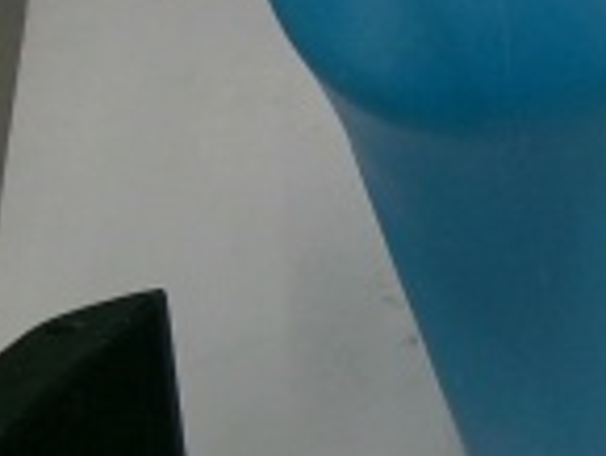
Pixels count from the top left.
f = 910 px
<question>Need to know if the bottle @ (528, 152) is further from the camera than the surface at (578, 340). (yes/no)</question>
<answer>no</answer>
<question>How far away from the viewer does the surface at (461, 370) sit? (in cm)</question>
<answer>12.4 cm</answer>
<question>Can you measure the bottle @ (528, 152) to the surface at (583, 43)? (in cm)</question>
<answer>1.2 cm</answer>
